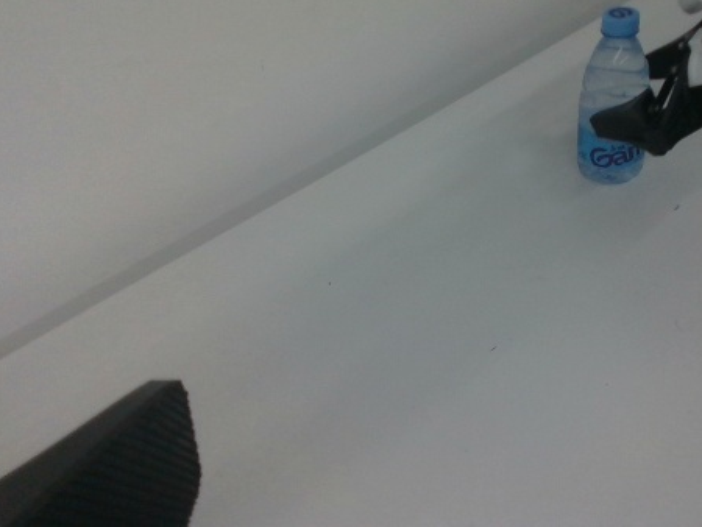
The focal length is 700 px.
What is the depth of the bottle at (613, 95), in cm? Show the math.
True size ~ 15.7 cm
Edges: (608, 183), (620, 7)
Apparent size = sqrt((620 - 608)**2 + (183 - 7)**2) = 176 px
Distance = focal length * true size / apparent size = 700 * 15.7 / 176 = 62.4 cm
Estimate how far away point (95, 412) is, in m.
0.55
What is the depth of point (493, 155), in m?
0.72
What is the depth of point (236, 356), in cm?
57.3
